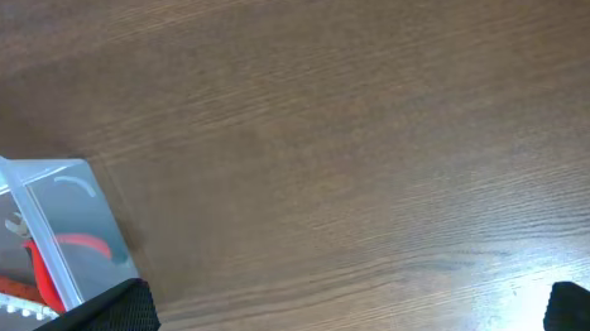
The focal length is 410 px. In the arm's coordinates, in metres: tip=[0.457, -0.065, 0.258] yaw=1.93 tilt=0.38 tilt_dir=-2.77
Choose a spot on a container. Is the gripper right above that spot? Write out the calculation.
Container: pixel (39, 195)
Spot straight below the gripper: (350, 174)
Offset right in the image ~ -0.216 m
Offset up in the image ~ -0.006 m
Image right, in the arm's axes = (cos(yaw), sin(yaw)) = (cos(1.93), sin(1.93)) = (-0.352, 0.936)
Image up, in the arm's axes = (-sin(yaw), cos(yaw)) = (-0.936, -0.352)
Move = offset right * image right + offset up * image up = -0.216 * (-0.352, 0.936) + (-0.006) * (-0.936, -0.352) = (0.082, -0.200) m
Target = tip + move = (0.457, -0.065) + (0.082, -0.200) = (0.539, -0.265) m
Length of the move = sqrt(0.082**2 + (-0.200)**2) = 0.216 m
Lined up (within 0.02 m)? 0.216 >= 0.02, so no
